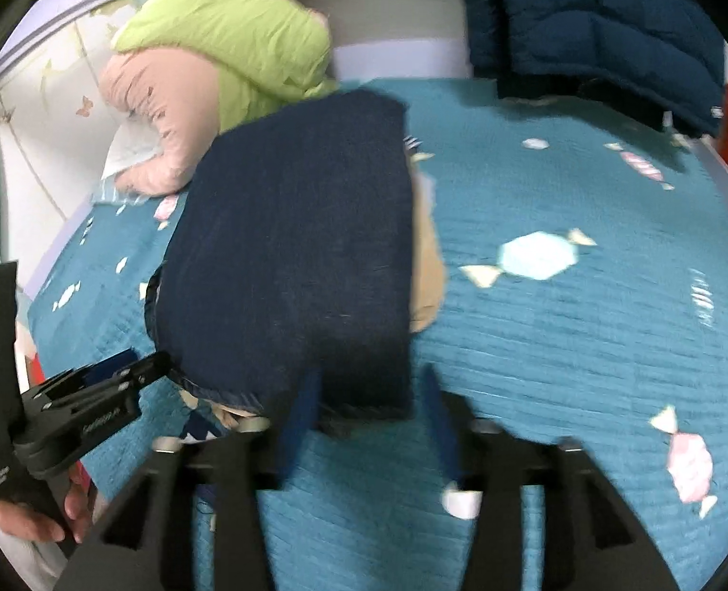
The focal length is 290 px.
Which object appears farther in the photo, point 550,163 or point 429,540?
point 550,163

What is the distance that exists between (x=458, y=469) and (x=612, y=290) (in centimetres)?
24.3

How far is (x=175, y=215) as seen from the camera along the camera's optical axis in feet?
1.47

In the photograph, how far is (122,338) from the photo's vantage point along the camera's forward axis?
29.7cm

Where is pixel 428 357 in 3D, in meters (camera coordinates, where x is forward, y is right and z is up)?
(0.204, 0.046, -0.044)

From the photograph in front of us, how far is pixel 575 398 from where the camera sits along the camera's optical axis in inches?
6.21

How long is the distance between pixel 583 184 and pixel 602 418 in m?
0.29

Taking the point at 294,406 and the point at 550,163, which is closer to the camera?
the point at 294,406

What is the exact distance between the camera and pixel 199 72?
1.328 ft

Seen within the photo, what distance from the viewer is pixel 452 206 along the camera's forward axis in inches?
11.46

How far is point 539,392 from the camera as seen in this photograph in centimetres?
16.8

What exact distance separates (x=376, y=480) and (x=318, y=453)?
0.146 feet

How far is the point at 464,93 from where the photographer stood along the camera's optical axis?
51.9cm

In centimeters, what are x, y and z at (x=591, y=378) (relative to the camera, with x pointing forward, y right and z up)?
(16.2, 16.5, -6.0)

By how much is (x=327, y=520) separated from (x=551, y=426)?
158mm

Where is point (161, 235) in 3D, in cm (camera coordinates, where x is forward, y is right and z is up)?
(41.8, -35.1, 10.5)

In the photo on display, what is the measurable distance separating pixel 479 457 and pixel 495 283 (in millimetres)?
187

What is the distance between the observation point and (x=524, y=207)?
0.27m

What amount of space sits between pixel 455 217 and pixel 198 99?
0.56 meters

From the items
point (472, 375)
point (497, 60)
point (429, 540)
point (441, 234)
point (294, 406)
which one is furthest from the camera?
point (497, 60)

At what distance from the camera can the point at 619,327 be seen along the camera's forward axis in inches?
6.90

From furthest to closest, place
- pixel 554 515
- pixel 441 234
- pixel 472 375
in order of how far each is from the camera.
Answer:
pixel 441 234, pixel 472 375, pixel 554 515

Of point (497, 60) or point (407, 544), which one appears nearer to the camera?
point (407, 544)
